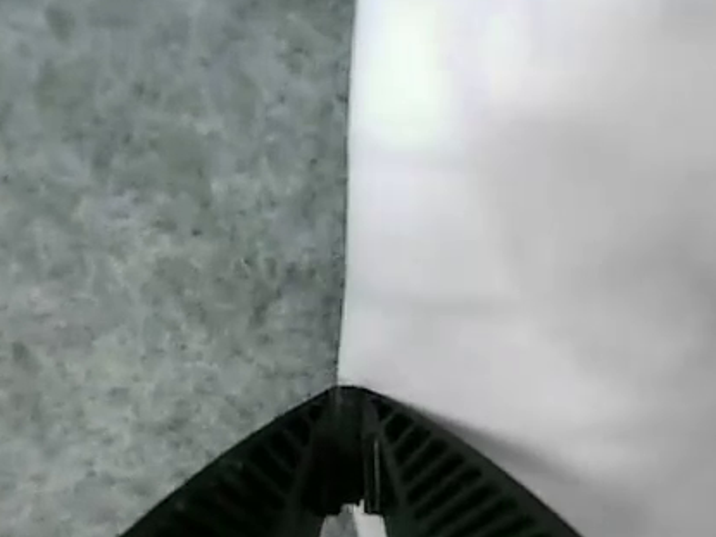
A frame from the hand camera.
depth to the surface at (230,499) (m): 0.10
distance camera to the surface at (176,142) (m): 0.11
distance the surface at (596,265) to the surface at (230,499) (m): 0.06
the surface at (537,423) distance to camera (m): 0.12
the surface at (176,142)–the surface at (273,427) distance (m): 0.04
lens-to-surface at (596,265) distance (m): 0.11
